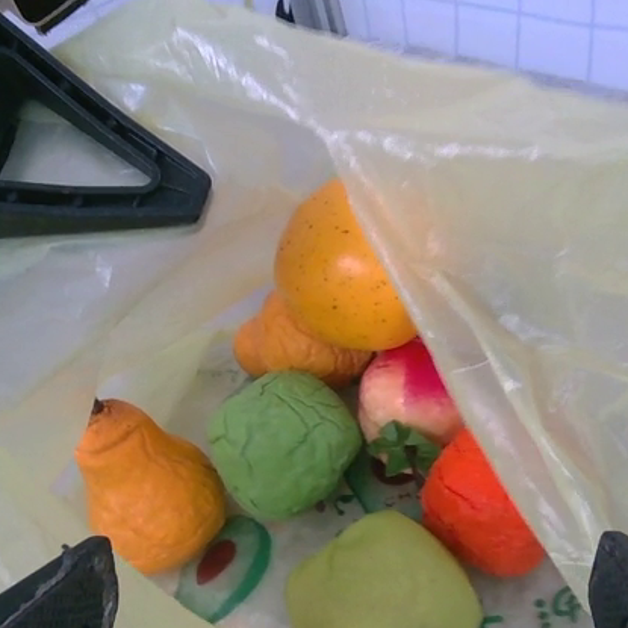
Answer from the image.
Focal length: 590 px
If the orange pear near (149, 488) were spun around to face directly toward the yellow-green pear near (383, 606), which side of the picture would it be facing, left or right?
Right.
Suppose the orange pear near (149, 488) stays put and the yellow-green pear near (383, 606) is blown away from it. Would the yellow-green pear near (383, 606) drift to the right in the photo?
Yes.
